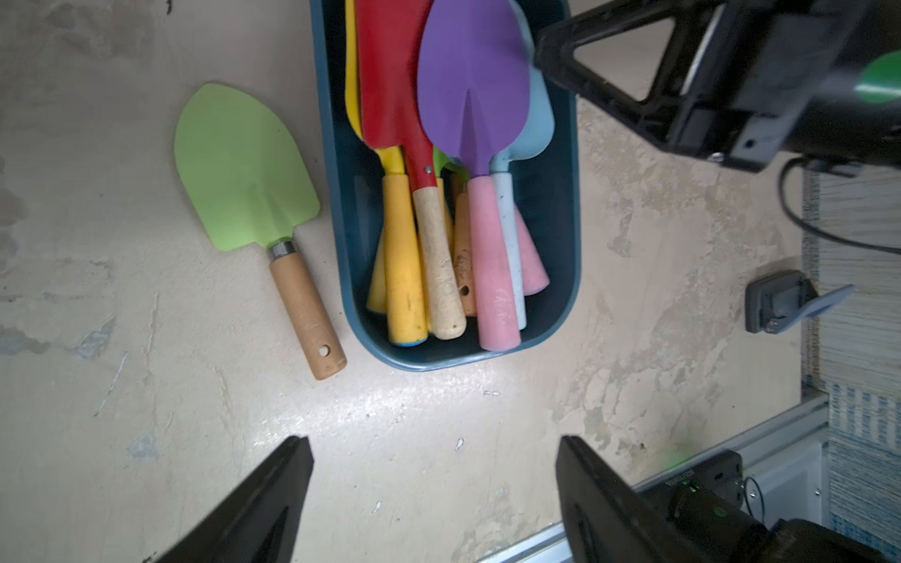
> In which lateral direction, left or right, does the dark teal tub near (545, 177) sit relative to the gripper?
right
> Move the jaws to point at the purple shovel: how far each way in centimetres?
right: 2.3; up: 10.8
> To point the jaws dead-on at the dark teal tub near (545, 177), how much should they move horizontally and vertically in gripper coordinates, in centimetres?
right: 8.4; up: 4.1
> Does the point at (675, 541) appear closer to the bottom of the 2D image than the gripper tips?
yes
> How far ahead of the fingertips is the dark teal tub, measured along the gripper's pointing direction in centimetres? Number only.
18.2
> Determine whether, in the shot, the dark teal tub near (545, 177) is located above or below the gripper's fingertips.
above
